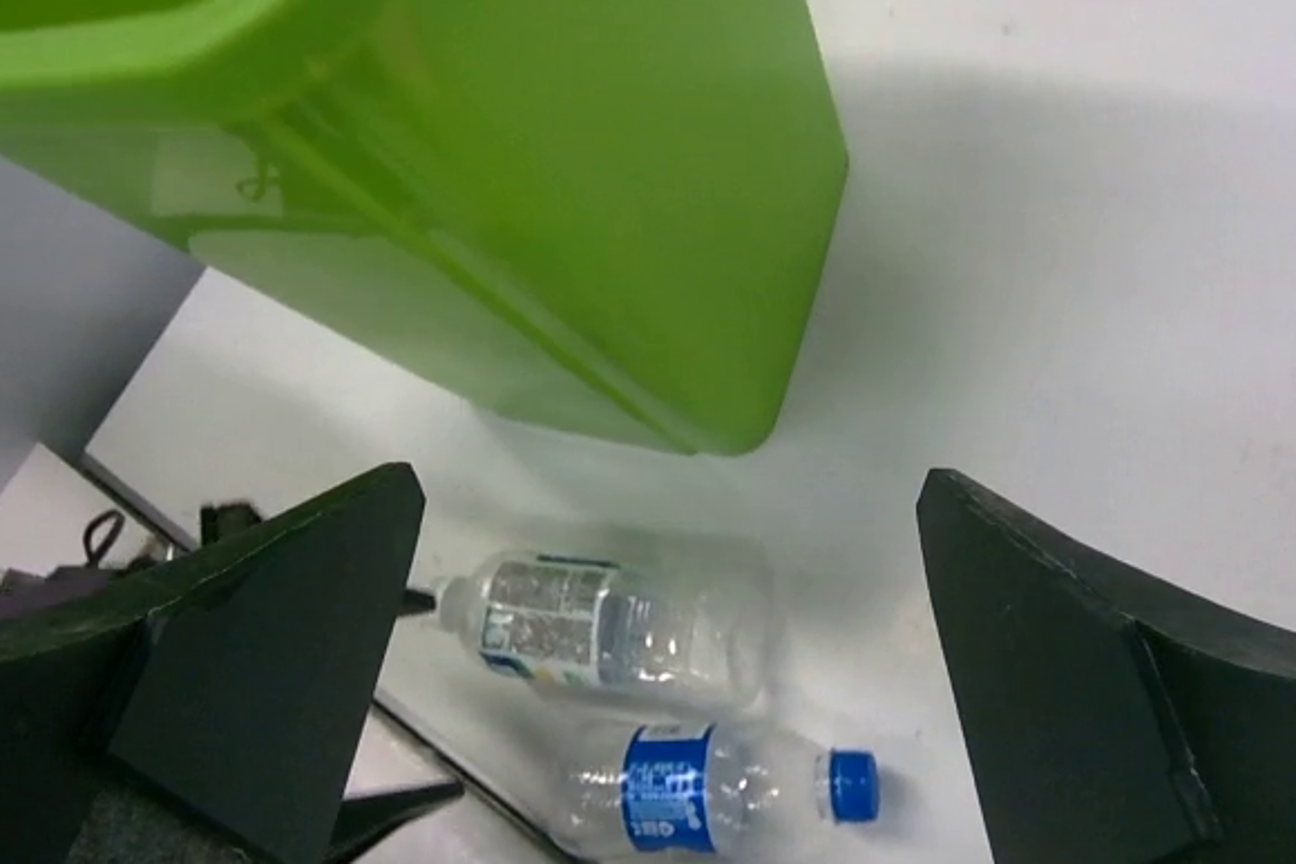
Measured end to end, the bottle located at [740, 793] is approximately 15.5 cm.
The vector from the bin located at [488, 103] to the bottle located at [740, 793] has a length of 31.5 cm.
